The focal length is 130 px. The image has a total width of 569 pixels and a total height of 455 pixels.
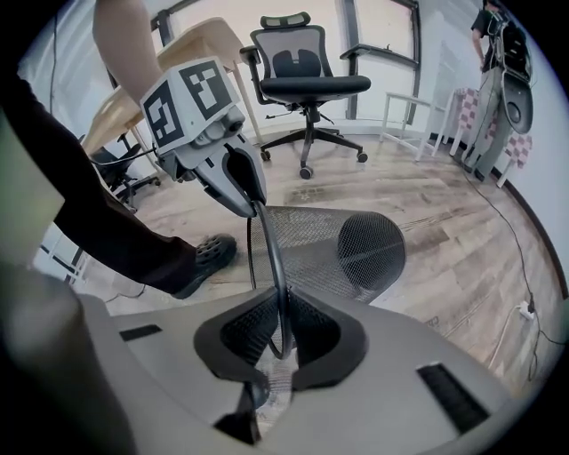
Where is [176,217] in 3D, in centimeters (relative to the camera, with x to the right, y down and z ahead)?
(-60.6, -3.4, 63.1)

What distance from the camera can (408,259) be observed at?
1.090ft

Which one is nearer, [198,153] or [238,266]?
[198,153]

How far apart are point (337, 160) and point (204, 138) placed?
0.81 metres

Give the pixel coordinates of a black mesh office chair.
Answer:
(307,85)

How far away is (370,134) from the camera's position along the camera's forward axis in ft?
3.45

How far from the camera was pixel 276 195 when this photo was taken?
60.9cm

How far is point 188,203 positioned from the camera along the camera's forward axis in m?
0.69

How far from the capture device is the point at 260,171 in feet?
0.65

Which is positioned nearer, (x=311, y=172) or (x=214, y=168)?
(x=214, y=168)

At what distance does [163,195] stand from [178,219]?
1.685 ft

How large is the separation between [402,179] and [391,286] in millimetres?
600

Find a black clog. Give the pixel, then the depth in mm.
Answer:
(204, 255), 365 mm

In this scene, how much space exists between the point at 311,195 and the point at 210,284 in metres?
0.52

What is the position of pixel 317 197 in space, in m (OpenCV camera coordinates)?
(0.140, -0.111, 0.565)

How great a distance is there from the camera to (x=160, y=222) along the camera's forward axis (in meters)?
0.63

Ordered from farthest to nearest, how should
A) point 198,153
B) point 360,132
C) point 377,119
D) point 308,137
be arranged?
point 377,119, point 360,132, point 308,137, point 198,153

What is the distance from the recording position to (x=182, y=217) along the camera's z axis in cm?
62.1

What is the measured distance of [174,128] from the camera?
3.07 inches
